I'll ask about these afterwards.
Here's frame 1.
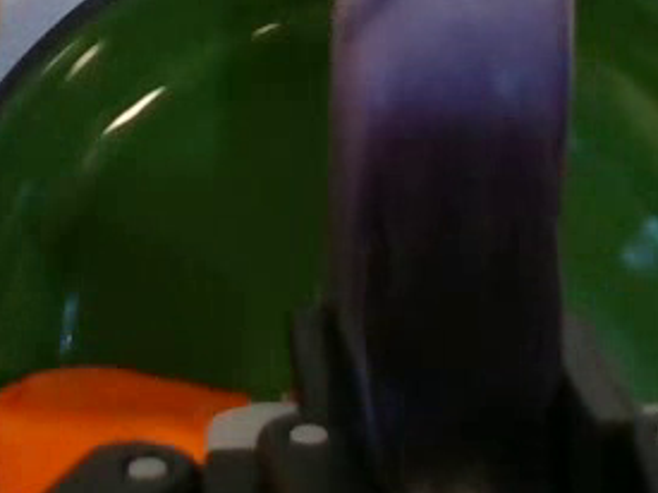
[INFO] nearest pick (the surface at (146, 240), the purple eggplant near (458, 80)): purple eggplant near (458, 80)
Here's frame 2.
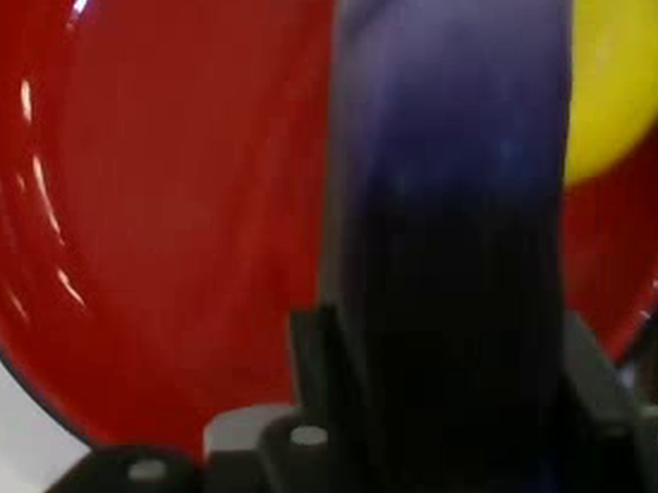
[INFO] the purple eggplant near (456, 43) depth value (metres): 0.152
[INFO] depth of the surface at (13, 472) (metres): 0.485
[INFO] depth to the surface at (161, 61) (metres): 0.487
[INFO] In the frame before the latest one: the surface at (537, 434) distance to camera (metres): 0.157
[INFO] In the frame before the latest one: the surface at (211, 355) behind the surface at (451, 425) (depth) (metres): 0.204
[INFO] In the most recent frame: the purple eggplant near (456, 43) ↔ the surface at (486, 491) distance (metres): 0.047
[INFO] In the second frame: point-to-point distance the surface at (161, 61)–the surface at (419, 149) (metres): 0.344
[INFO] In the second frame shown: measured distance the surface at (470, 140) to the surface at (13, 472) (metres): 0.364
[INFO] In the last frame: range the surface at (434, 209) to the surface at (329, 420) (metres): 0.026
